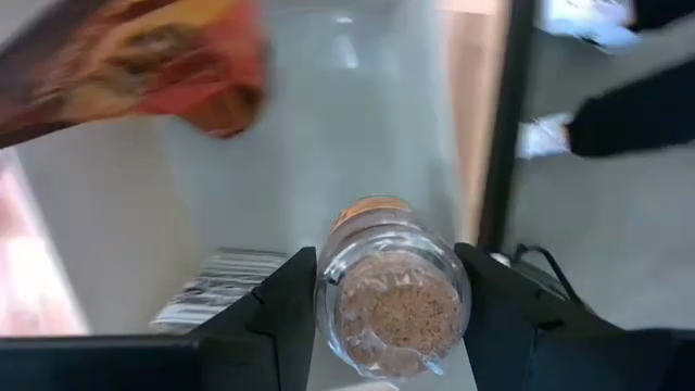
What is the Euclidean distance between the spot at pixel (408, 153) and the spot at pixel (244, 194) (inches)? 4
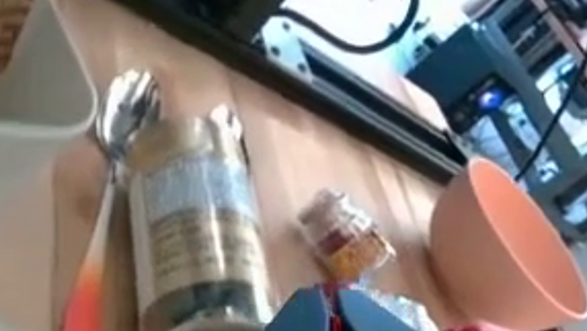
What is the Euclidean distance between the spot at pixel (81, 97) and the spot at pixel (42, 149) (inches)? 1
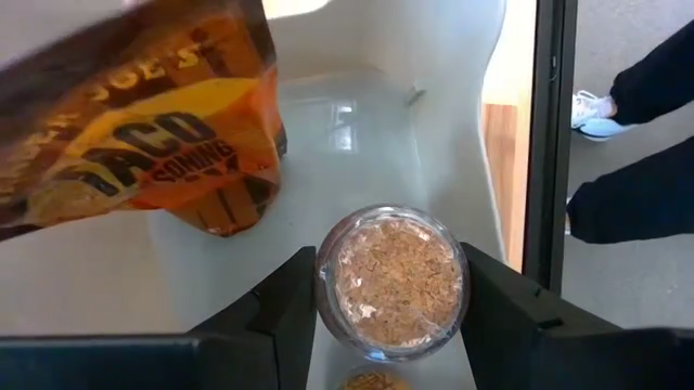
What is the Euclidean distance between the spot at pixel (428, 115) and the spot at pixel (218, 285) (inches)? 5
